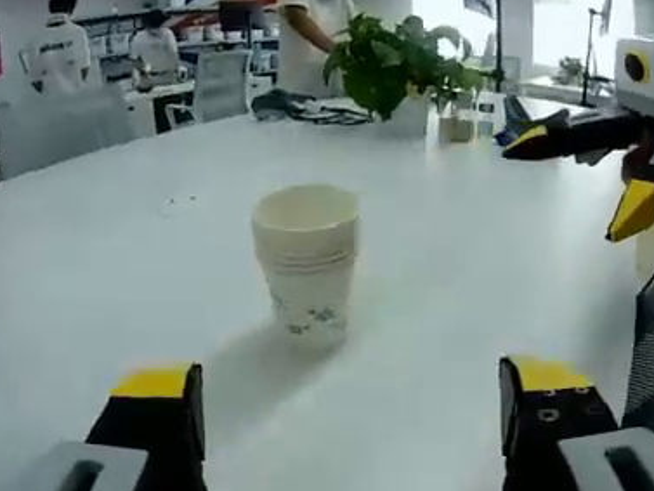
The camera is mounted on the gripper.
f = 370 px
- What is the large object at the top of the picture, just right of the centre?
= It is a leafy green plant.
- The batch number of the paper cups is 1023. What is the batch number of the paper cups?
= 1023
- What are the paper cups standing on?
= A white table
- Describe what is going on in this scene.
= Pale paper cups, stacked together, stand between two black and yellow gripper fingers in a bright workspace. Another black and yellow gripper is visible on the right. People in light shirts, a chair, shelves and greenery can be seen in the background.
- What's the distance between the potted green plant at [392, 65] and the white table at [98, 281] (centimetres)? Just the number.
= 70.2
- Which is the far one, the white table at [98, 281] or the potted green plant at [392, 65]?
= potted green plant
